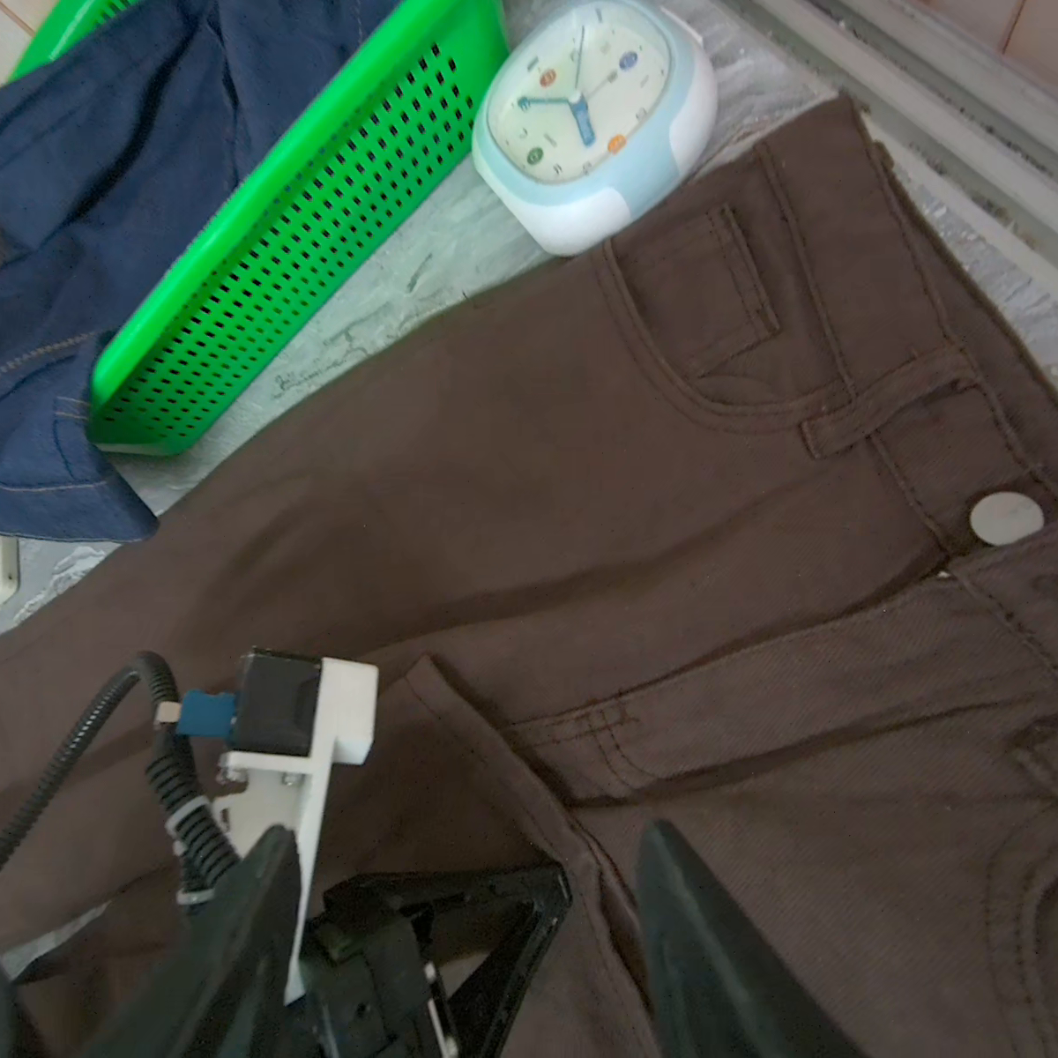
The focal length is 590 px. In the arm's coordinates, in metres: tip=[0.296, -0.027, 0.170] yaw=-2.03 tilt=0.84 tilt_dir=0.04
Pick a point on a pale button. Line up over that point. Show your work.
Pale button: pixel (1006, 516)
Where the gripper would land: (644, 752)
Offset right in the image ≈ 0.115 m
Offset up in the image ≈ 0.069 m
Image right, in the arm's axes = (cos(yaw), sin(yaw)) = (cos(-2.03), sin(-2.03)) = (-0.443, -0.896)
Image up, in the arm's axes = (-sin(yaw), cos(yaw)) = (0.896, -0.443)
Move = offset right * image right + offset up * image up = 0.115 * (-0.443, -0.896) + 0.069 * (0.896, -0.443) = (0.011, -0.134) m
Target = tip + move = (0.296, -0.027) + (0.011, -0.134) = (0.307, -0.161) m
Length of the move = sqrt(0.011^2 + (-0.134)^2) = 0.134 m
Lined up before the move (within 0.02 m)? 0.134 >= 0.02, so no
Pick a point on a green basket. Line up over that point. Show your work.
Green basket: pixel (376, 141)
Where the gripper would land: (644, 752)
Offset right in the image ≈ -0.087 m
Offset up in the image ≈ 0.249 m
Image right, in the arm's axes = (cos(yaw), sin(yaw)) = (cos(-2.03), sin(-2.03)) = (-0.443, -0.896)
Image up, in the arm's axes = (-sin(yaw), cos(yaw)) = (0.896, -0.443)
Move = offset right * image right + offset up * image up = -0.087 * (-0.443, -0.896) + 0.249 * (0.896, -0.443) = (0.262, -0.032) m
Target = tip + move = (0.296, -0.027) + (0.262, -0.032) = (0.558, -0.059) m
Length of the move = sqrt(0.262^2 + (-0.032)^2) = 0.264 m
Lined up before the move (within 0.02 m)? 0.264 >= 0.02, so no
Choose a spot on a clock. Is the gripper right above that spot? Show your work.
Clock: pixel (594, 122)
Where the gripper would land: (644, 752)
Offset right in the image ≈ 0.004 m
Offset up in the image ≈ 0.245 m
Image right, in the arm's axes = (cos(yaw), sin(yaw)) = (cos(-2.03), sin(-2.03)) = (-0.443, -0.896)
Image up, in the arm's axes = (-sin(yaw), cos(yaw)) = (0.896, -0.443)
Move = offset right * image right + offset up * image up = 0.004 * (-0.443, -0.896) + 0.245 * (0.896, -0.443) = (0.218, -0.112) m
Target = tip + move = (0.296, -0.027) + (0.218, -0.112) = (0.514, -0.139) m
Length of the move = sqrt(0.218^2 + (-0.112)^2) = 0.245 m
Lined up (within 0.02 m)? 0.245 >= 0.02, so no
